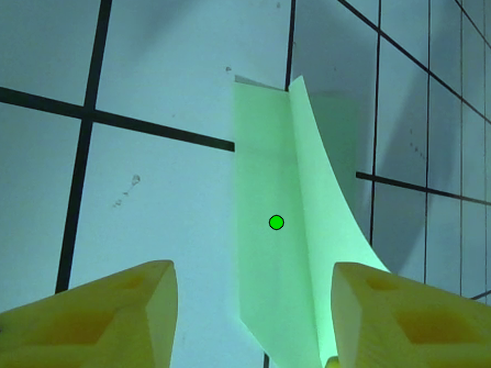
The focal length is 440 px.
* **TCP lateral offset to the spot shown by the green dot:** 1.2 cm right
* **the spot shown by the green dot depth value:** 19.9 cm
